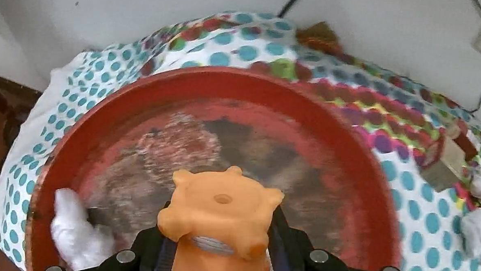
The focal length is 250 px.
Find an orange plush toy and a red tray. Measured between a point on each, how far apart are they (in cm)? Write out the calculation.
Orange plush toy: at (218, 214), depth ≈ 9.8 cm
Red tray: at (279, 107), depth ≈ 26.6 cm
Difference in the image plane ≈ 9.3 cm
Depth difference = 26.6 − 9.8 = 16.8 cm
Distance = √(difference in the image plane² + depth difference²) = √(9.3² + 16.8²) = 19.2 cm
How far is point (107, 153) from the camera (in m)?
0.245
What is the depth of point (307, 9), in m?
0.311
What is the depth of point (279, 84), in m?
0.246
